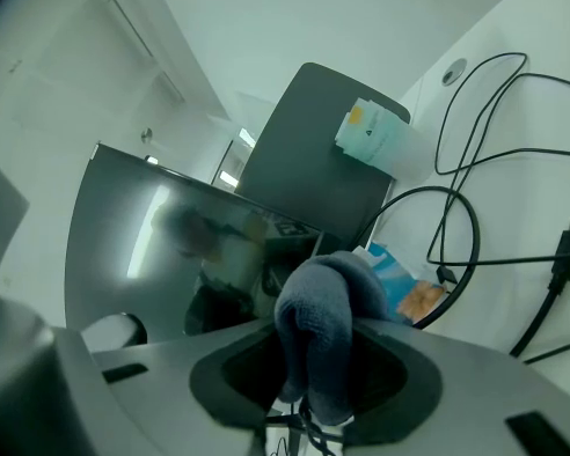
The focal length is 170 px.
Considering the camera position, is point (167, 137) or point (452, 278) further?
point (167, 137)

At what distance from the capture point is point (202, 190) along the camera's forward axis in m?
0.146

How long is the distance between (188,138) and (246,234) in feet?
11.022

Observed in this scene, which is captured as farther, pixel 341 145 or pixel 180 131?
pixel 180 131

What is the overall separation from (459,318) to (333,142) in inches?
11.26

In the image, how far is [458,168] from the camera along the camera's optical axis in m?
0.128

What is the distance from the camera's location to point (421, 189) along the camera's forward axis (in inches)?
7.46

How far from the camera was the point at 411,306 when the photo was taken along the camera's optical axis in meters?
0.116

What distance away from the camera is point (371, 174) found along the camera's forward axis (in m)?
0.265

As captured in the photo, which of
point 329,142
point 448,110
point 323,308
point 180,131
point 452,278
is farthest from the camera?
point 180,131

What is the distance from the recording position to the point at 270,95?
161.1cm

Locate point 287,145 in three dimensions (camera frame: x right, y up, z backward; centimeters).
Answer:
(0.2, 13.5, -27.1)

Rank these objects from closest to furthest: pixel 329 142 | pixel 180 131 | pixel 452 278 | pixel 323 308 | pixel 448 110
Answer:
1. pixel 323 308
2. pixel 452 278
3. pixel 448 110
4. pixel 329 142
5. pixel 180 131

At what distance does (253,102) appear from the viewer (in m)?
1.856

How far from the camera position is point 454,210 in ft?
0.416

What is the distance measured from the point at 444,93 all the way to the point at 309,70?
0.807 ft

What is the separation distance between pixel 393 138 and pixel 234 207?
0.196 meters

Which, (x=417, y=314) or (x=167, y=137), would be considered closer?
(x=417, y=314)

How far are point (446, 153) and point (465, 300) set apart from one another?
0.601 feet

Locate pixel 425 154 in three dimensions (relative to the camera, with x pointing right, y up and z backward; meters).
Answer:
(0.181, 0.100, -0.175)

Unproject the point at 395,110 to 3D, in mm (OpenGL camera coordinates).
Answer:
(200, 228, -253)

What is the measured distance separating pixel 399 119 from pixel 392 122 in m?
0.015

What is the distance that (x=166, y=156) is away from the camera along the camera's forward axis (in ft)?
8.789
